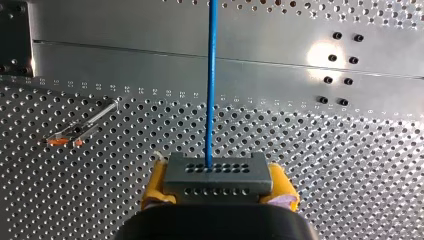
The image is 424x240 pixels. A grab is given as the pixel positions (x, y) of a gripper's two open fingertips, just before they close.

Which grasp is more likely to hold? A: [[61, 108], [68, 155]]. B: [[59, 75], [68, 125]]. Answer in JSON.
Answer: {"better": "A", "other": "finger_hits_object"}

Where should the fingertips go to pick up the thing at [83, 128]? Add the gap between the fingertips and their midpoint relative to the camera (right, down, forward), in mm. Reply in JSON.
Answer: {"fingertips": [[38, 134], [111, 132]], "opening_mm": 75, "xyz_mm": [-144, 5, 315]}

